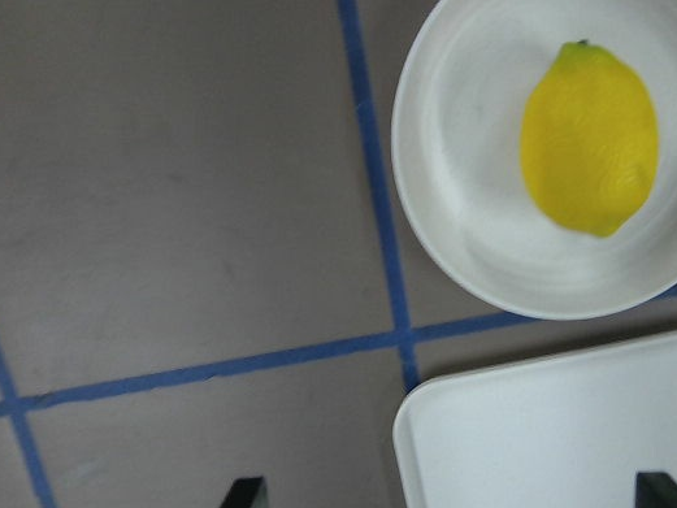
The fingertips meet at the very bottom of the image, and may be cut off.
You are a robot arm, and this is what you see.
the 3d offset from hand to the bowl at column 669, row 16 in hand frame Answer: right 12.5cm; up 17.4cm; forward 17.3cm
